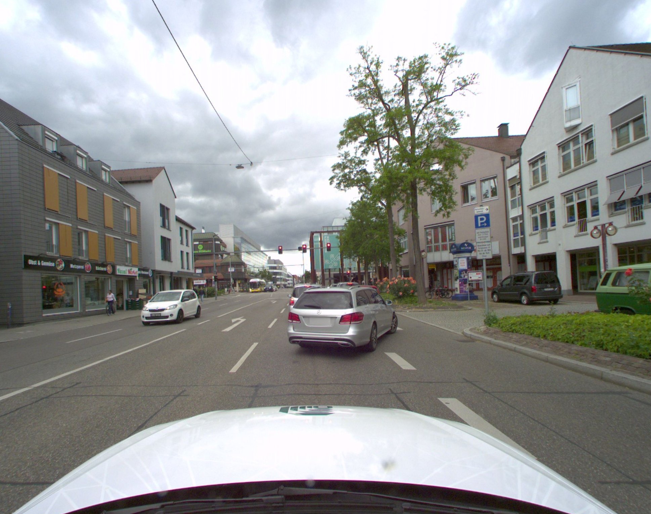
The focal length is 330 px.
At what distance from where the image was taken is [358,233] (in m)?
29.6

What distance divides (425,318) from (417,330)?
3472 millimetres

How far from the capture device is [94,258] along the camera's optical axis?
20059 mm

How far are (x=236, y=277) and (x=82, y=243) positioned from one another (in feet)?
193

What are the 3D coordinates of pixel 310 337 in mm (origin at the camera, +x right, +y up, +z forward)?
(-343, -1661, 6673)

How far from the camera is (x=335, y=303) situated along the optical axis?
6.74m

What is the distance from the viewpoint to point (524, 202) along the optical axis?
27.2 meters

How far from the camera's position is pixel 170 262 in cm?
3238

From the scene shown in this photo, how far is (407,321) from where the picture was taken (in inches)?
522

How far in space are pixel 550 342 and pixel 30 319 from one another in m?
20.8

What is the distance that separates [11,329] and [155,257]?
616 inches

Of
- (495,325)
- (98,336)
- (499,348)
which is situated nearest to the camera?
(499,348)

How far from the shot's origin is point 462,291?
2399 cm

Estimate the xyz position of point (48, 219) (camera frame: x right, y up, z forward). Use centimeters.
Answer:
(-1489, 199, 1657)

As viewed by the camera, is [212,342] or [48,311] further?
[48,311]

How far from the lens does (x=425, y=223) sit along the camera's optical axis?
36.8 metres

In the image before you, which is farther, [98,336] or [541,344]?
[98,336]

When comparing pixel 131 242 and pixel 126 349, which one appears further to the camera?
pixel 131 242

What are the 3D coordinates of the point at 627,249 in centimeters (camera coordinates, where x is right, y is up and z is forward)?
(1883, 34, 2209)

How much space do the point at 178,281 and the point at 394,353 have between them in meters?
39.7

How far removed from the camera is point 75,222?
737 inches

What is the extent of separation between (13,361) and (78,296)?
1431cm

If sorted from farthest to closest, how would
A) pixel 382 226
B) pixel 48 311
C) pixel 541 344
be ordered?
pixel 382 226 > pixel 48 311 > pixel 541 344
